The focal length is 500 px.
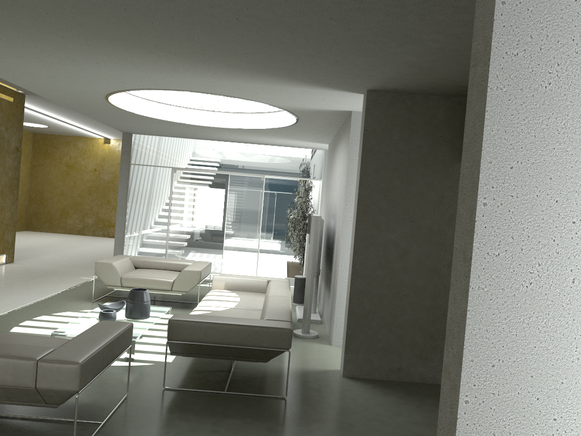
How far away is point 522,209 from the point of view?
1762 mm

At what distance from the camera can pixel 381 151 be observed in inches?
185

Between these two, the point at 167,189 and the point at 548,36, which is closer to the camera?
the point at 548,36

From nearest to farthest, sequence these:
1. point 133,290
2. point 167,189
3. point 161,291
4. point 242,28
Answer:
point 242,28 < point 133,290 < point 161,291 < point 167,189

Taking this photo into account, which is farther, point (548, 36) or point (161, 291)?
point (161, 291)

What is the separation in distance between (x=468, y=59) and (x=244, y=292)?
398cm

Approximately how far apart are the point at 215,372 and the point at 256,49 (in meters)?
2.82

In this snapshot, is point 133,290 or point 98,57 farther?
point 133,290

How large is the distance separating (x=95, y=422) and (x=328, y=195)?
207 inches

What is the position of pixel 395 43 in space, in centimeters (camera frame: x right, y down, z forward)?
(70, -116, 335)

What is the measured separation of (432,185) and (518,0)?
10.00 ft

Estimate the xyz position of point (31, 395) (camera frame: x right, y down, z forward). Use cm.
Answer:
(-151, 104, 294)

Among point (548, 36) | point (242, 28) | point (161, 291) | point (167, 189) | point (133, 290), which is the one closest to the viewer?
point (548, 36)

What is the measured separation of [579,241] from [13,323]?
18.9 ft

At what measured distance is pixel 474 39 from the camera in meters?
1.92

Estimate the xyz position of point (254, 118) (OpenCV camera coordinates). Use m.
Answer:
(-0.55, -1.52, 7.68)

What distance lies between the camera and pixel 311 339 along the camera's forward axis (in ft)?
19.7

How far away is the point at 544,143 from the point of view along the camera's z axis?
69.2 inches

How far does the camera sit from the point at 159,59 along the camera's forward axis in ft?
13.9

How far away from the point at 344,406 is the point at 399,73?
2.71m

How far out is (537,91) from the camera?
175 cm

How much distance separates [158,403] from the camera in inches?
149

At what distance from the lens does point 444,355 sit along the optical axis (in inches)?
77.4
